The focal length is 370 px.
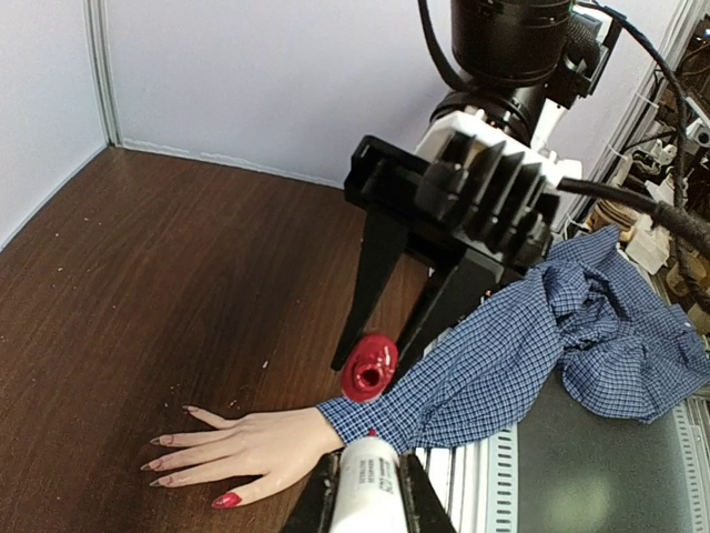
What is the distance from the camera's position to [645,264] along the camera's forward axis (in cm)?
69.5

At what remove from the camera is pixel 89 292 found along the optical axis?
0.420 meters

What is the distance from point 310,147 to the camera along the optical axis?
0.658 meters

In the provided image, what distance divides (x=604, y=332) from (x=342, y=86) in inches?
22.18

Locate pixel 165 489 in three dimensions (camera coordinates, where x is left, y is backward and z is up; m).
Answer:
(0.199, -0.296, -0.211)

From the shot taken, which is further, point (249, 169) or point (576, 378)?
point (249, 169)

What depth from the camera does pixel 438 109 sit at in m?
0.193

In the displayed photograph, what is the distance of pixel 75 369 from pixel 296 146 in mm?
522

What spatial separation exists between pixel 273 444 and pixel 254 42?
0.598 metres

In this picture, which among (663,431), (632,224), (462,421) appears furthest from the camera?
(632,224)

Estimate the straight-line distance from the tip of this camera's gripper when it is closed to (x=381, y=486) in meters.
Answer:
0.022

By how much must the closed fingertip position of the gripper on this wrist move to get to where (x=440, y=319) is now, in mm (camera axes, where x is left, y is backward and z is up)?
(-32, -69, 35)

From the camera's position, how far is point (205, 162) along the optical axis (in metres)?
0.653

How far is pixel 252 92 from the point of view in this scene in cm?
59.4

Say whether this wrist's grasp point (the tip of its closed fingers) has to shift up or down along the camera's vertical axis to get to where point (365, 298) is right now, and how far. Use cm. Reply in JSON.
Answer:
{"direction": "up", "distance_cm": 4.4}

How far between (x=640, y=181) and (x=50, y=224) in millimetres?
1585

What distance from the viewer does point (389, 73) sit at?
539mm

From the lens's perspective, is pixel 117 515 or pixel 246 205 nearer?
pixel 117 515

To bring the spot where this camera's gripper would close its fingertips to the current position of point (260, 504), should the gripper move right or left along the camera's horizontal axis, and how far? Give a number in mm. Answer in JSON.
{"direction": "left", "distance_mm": 104}

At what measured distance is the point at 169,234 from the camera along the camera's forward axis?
20.31 inches

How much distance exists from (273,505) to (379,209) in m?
0.309

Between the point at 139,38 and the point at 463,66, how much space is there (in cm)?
70.4

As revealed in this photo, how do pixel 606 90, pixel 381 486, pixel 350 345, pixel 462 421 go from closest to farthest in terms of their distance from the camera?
pixel 381 486 < pixel 350 345 < pixel 462 421 < pixel 606 90

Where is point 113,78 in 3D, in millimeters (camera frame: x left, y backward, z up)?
(532, -591, 421)

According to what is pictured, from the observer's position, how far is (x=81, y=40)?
19.02 inches

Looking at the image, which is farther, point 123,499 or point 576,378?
point 576,378

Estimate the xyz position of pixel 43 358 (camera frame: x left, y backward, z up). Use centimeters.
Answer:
(40.4, -34.3, -10.1)
